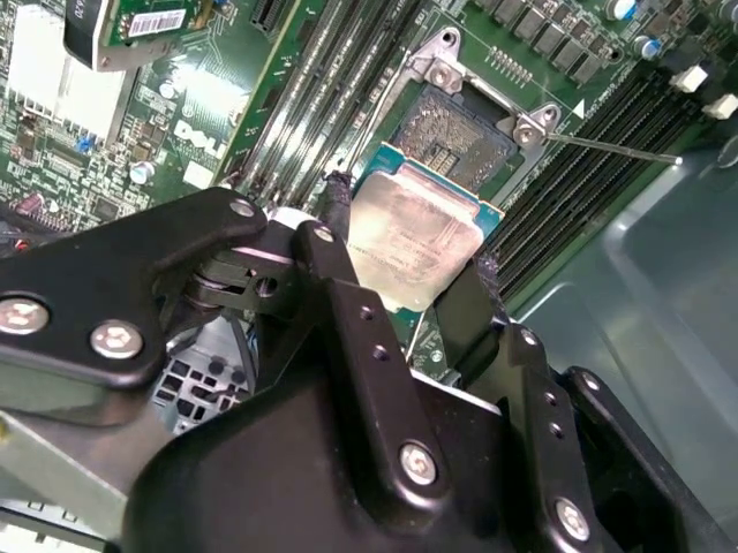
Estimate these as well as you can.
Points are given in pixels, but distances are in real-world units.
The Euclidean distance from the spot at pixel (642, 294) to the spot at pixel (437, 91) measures 12.4cm.
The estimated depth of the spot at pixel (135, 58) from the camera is 15.5cm.
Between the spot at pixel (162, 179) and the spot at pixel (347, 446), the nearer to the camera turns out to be the spot at pixel (347, 446).
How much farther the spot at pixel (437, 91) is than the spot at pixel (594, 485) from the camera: 9.8cm.
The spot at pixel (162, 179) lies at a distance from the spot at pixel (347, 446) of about 20.4cm.
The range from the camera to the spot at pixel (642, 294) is 19.4cm.
